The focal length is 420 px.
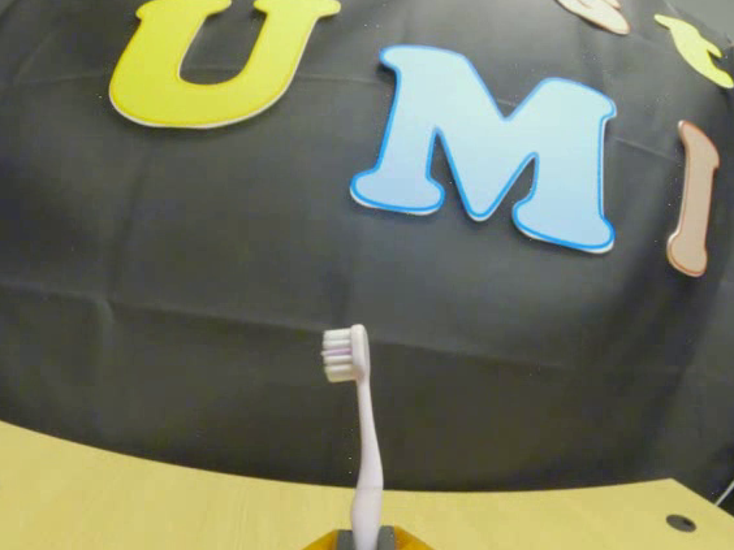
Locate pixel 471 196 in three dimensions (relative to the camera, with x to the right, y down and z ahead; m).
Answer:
(0.148, -0.130, 0.573)

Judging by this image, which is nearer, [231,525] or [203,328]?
[231,525]

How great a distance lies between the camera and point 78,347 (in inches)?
20.62

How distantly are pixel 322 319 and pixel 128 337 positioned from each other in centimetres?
29.1

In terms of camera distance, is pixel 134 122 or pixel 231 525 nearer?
pixel 231 525

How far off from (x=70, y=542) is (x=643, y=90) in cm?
116.2

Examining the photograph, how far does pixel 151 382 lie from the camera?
53.5cm

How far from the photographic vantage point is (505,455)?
58.4cm

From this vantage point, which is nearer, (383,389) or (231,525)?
(231,525)

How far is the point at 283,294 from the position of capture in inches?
21.67

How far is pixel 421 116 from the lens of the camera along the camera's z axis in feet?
1.865

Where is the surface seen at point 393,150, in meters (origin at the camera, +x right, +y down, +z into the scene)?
(0.038, -0.203, 0.568)

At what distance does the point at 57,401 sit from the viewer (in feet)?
1.698

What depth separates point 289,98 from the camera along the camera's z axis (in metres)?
0.545

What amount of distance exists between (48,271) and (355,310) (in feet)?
1.612

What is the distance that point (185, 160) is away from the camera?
53.8 centimetres

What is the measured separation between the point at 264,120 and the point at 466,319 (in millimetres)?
430

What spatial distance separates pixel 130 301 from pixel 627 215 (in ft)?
2.606

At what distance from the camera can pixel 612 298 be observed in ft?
1.924

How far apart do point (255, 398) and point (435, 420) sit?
10.57 inches

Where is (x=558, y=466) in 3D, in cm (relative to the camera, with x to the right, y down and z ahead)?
(33.6, 35.5, 58.6)
